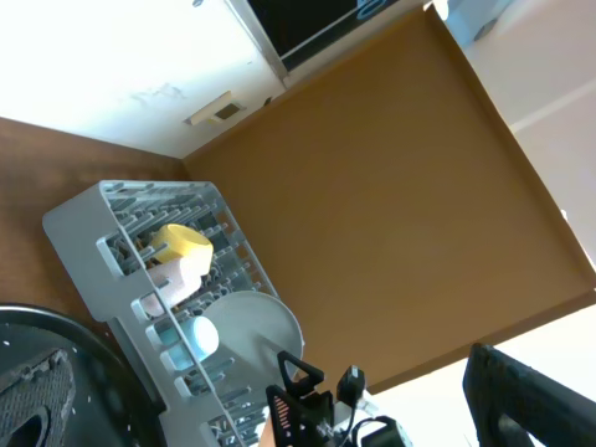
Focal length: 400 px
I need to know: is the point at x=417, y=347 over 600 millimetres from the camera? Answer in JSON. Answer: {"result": true}
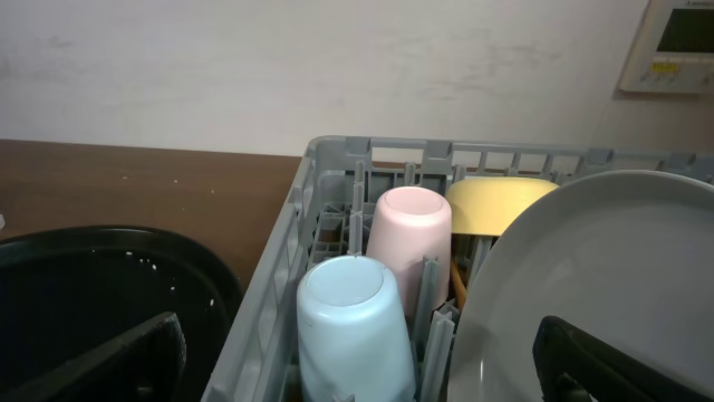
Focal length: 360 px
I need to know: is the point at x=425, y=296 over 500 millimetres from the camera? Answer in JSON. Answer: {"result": false}
